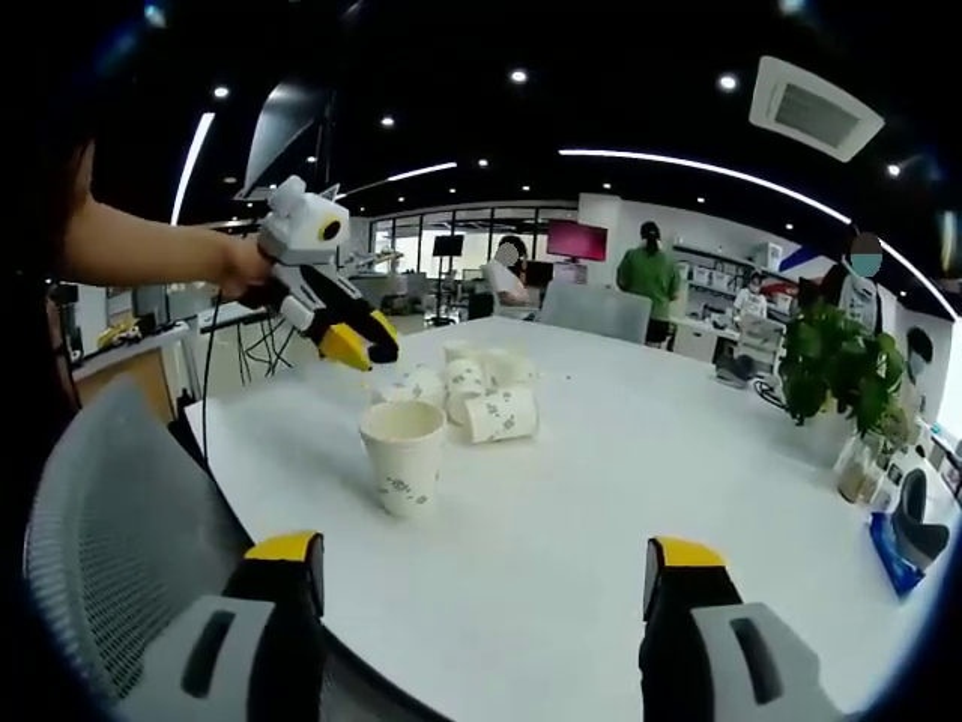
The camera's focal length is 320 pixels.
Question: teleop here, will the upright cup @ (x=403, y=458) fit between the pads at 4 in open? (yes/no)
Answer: Yes

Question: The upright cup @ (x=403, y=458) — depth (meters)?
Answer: About 0.233 m

